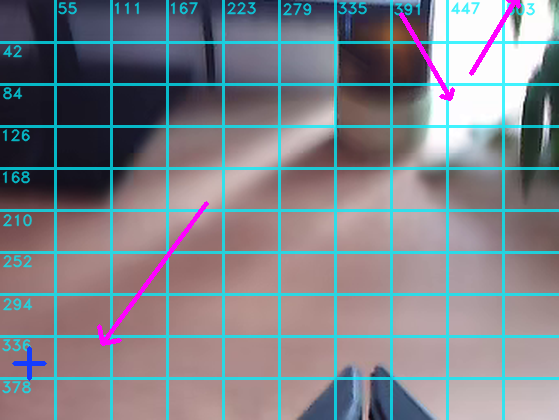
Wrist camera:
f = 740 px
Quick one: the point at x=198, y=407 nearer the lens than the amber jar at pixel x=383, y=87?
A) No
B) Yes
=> B
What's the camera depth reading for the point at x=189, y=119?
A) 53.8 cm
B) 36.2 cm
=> A
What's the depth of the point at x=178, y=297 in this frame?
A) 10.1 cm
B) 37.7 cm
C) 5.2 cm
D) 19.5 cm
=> B
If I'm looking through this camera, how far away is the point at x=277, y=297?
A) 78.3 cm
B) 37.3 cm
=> B
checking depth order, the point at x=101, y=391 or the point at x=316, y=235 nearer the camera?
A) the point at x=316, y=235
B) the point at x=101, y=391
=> B
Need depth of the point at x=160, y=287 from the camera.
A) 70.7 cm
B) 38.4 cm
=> B
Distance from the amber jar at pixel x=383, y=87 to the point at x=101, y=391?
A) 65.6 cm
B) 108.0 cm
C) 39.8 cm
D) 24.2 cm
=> D
